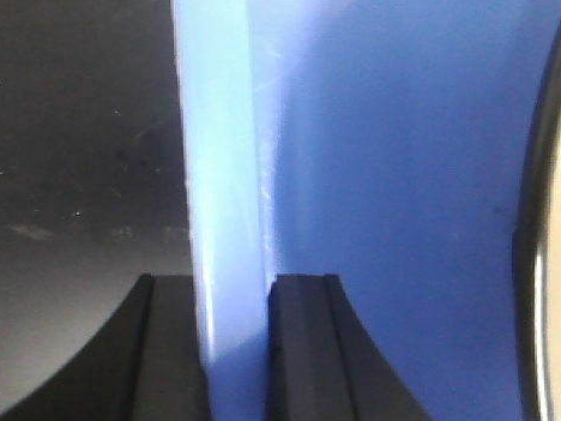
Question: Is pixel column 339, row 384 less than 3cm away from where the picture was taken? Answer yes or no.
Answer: no

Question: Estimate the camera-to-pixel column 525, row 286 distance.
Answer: 9.9cm or so.

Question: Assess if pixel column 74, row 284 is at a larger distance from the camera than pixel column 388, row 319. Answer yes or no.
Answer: yes

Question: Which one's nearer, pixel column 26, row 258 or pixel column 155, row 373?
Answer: Pixel column 155, row 373, I think.

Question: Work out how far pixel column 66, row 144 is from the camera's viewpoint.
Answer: Depth: 32.1cm.

